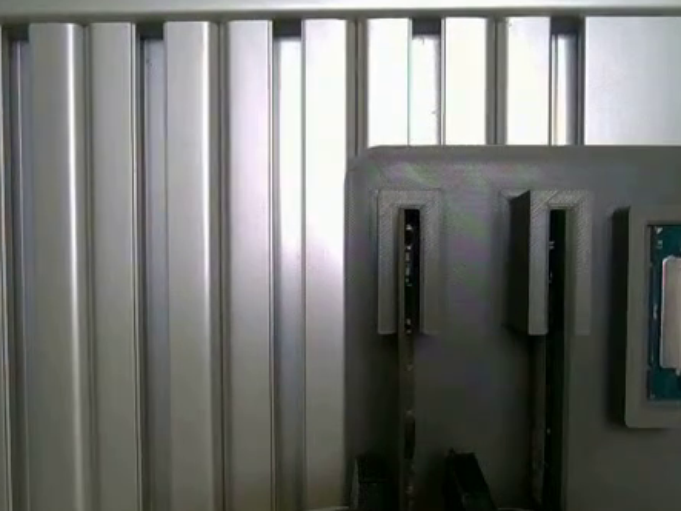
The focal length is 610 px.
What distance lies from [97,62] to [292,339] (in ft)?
0.33

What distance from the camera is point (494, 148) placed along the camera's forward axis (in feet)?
0.56

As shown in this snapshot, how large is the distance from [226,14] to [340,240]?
0.245 ft

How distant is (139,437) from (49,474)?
3.0 cm

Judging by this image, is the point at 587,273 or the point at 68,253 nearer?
the point at 587,273

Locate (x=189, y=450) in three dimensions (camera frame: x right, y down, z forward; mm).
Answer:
(-45, 59, 180)

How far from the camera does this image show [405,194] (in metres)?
0.15

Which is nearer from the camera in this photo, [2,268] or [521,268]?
[521,268]

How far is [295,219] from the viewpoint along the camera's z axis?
0.18 m

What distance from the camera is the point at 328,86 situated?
0.593 feet

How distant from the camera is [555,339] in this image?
146 mm

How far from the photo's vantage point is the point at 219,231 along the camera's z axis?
0.602 feet

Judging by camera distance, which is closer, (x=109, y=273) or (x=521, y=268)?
(x=521, y=268)

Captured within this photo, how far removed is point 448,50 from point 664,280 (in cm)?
8.8

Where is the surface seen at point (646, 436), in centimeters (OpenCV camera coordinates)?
(8.5, 5.0, 16.2)

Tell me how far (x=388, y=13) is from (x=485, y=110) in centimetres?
4.0

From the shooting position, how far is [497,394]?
165mm

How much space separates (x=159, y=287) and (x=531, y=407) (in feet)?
0.38

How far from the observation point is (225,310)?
0.597ft

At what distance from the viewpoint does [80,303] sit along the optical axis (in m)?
0.18

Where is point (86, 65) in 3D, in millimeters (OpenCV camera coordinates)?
(-76, -57, 187)
